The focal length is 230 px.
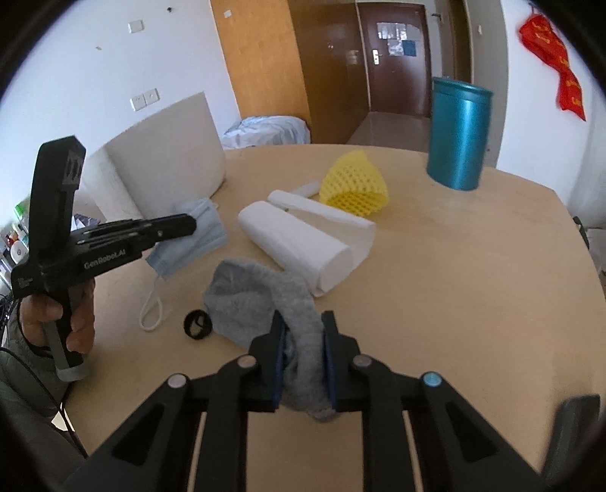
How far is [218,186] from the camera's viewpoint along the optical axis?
0.34 metres

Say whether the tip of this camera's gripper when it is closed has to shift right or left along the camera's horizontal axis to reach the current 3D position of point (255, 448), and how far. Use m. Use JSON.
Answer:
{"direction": "left", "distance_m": 0.032}

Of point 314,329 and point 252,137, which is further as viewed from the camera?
point 252,137

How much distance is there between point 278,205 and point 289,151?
23.1cm

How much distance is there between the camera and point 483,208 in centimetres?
22.2

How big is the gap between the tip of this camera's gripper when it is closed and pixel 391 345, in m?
0.07

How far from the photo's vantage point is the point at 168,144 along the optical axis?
229mm

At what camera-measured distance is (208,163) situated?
12.01 inches

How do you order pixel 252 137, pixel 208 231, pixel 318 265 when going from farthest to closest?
1. pixel 252 137
2. pixel 208 231
3. pixel 318 265

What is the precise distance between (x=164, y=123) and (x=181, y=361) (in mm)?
266

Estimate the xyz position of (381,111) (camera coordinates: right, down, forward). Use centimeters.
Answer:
(126.7, -237.3, 307.7)

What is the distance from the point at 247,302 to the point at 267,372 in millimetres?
66

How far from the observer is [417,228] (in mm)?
217

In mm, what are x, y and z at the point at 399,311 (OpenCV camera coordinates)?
(72, 40, 162)

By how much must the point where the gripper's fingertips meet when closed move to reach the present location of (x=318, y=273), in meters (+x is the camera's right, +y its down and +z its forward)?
(0.009, -0.025, 0.035)

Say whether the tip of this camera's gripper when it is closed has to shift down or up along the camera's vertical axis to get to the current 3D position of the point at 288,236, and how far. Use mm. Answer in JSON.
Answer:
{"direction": "up", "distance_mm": 53}

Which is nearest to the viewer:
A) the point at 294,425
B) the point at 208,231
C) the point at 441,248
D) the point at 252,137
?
the point at 294,425

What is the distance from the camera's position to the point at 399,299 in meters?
0.17

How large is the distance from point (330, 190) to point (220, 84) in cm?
164.5

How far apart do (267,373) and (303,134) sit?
156.4 centimetres

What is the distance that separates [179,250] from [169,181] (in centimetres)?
11.6

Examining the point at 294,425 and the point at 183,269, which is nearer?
the point at 294,425

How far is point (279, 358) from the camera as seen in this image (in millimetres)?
81

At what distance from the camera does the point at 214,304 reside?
0.471 feet

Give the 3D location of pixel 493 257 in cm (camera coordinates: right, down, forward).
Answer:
(18.9, 0.0, 17.4)

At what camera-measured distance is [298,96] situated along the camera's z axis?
1275 millimetres

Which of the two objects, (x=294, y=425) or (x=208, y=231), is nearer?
(x=294, y=425)
